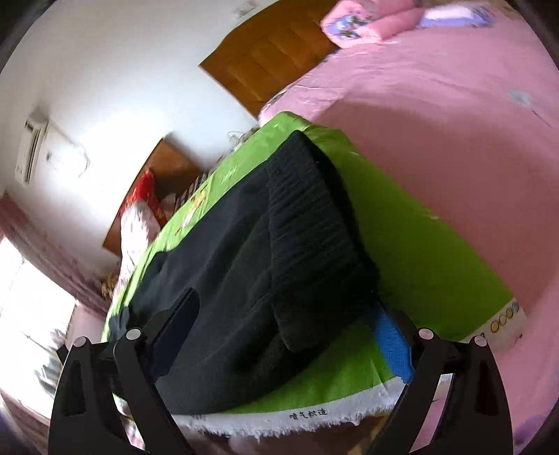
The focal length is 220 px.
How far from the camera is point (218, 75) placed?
1.152 meters

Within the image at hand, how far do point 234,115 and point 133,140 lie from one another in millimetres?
874

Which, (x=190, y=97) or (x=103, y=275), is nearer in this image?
(x=190, y=97)

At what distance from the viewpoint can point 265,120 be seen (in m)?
0.965

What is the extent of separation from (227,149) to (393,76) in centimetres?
142.3

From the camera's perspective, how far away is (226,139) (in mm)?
1555

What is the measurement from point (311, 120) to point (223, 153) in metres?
1.225

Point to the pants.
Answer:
(224, 280)

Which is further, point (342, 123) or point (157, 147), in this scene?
point (157, 147)

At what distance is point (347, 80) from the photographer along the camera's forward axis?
595 mm

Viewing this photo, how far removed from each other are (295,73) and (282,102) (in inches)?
17.57

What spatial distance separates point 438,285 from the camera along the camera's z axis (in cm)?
9.9

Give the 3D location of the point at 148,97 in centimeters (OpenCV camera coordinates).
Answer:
(-101.7, -102.8, 118.5)

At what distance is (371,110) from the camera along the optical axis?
0.390 meters

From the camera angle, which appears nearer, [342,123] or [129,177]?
[342,123]

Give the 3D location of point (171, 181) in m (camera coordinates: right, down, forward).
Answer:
(-0.925, -0.426, 1.626)

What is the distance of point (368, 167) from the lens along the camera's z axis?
0.605ft

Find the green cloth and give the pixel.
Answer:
(419,245)

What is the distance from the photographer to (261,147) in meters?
0.411
